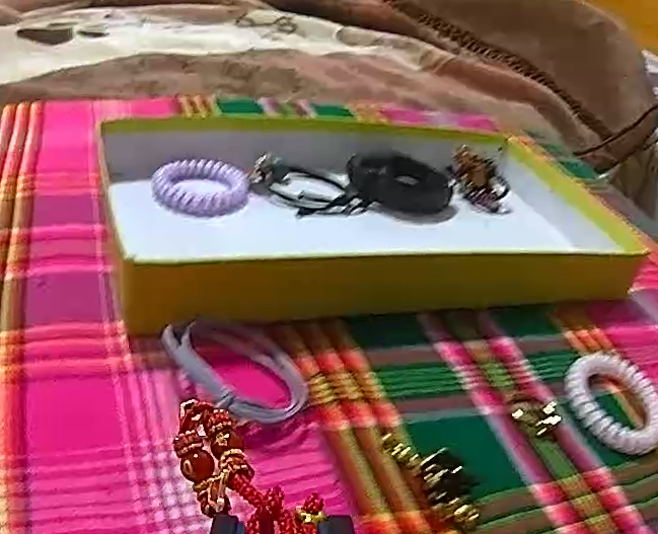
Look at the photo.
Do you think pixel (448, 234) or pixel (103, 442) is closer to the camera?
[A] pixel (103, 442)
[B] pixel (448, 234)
[A]
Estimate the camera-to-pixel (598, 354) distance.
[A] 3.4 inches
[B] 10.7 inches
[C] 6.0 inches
[B]
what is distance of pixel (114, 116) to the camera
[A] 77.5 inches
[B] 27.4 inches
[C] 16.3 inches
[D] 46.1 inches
[C]
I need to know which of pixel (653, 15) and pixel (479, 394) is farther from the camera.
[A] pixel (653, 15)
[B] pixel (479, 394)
[A]
